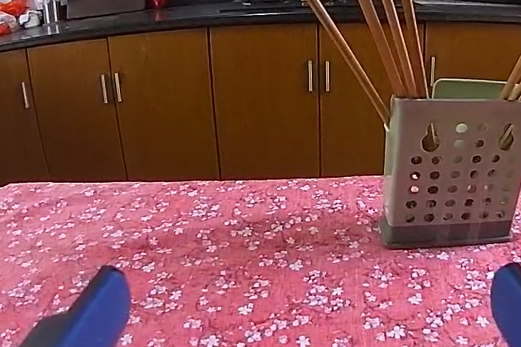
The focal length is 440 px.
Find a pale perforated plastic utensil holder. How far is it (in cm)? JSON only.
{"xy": [455, 193], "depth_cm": 37.9}
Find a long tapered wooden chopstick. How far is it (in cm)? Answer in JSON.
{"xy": [400, 91], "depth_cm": 34.3}
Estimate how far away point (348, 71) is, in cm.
155.0
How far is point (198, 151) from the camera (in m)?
1.628
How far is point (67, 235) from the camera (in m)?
0.406
